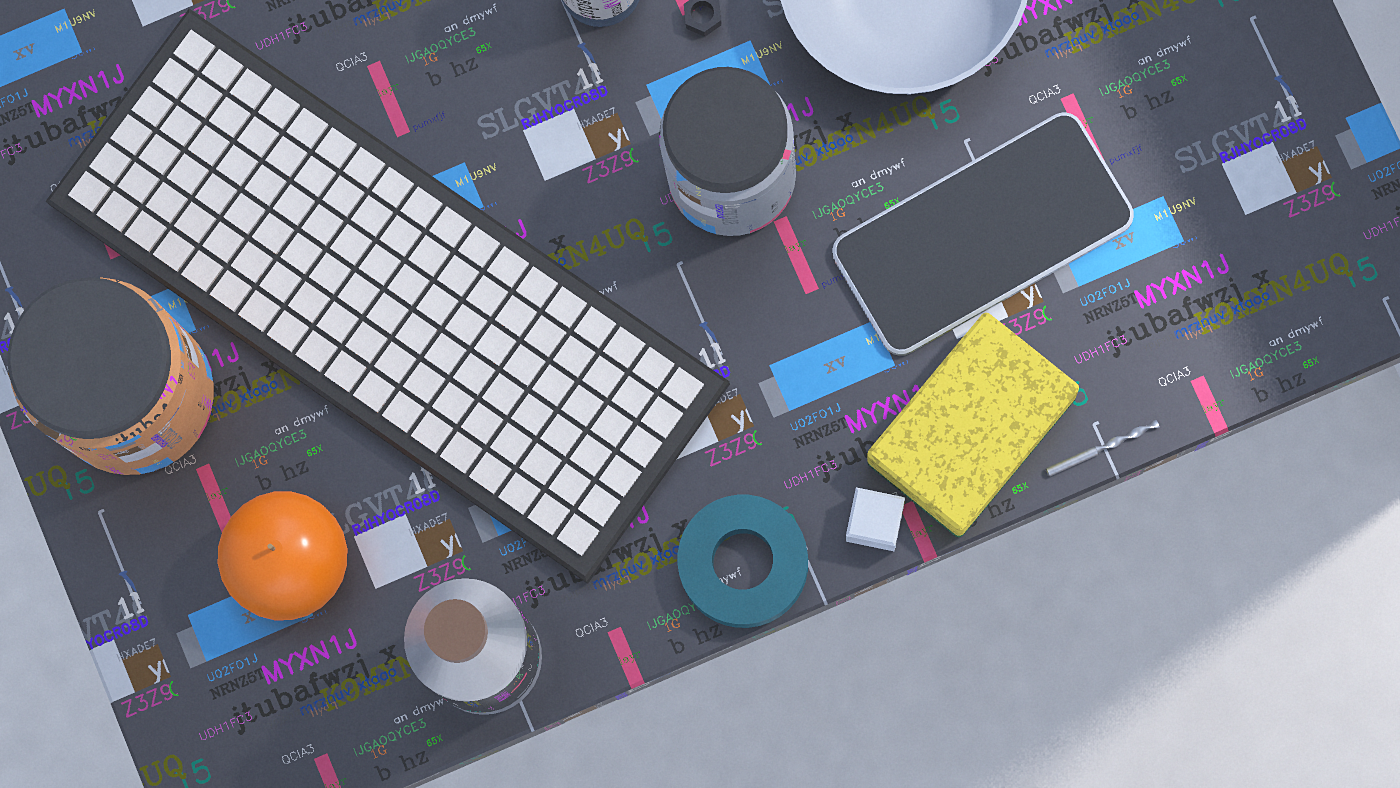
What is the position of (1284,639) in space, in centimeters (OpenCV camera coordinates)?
(41.9, 17.6, 256.4)

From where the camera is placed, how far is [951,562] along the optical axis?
258.3 centimetres

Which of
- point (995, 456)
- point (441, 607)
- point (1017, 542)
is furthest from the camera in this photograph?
point (1017, 542)

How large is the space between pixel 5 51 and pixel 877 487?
53.1 cm

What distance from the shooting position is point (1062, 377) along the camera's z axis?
1862 mm

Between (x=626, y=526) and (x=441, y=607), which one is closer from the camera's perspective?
(x=441, y=607)

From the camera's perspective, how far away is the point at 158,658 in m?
1.891

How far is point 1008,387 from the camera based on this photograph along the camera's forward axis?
186.3 cm

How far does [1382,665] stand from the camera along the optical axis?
8.393ft

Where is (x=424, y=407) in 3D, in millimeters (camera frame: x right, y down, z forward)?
(-146, 7, 1893)

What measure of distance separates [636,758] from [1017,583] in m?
0.302

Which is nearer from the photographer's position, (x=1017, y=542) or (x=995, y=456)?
(x=995, y=456)

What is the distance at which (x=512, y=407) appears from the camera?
1890mm

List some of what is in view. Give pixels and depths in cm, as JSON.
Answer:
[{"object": "bottle", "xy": [473, 646], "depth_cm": 174.0}, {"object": "keyboard", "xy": [389, 295], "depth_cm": 190.4}]

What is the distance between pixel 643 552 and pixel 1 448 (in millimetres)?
882

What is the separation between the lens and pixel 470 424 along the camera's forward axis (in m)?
1.888

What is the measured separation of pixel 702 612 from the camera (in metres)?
1.879

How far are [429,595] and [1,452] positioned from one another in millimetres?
925
